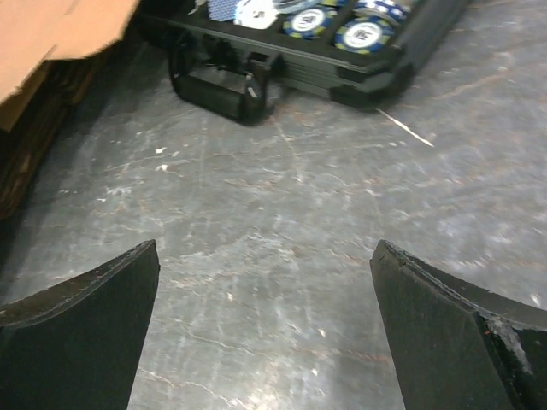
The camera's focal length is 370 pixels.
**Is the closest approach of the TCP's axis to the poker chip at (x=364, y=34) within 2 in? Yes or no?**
No

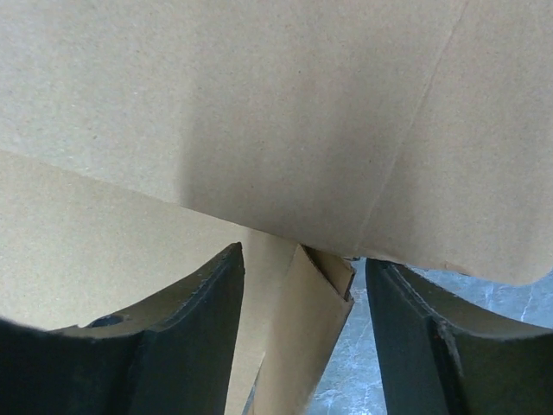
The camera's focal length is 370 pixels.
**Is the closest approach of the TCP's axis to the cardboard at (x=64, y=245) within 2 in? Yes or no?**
No

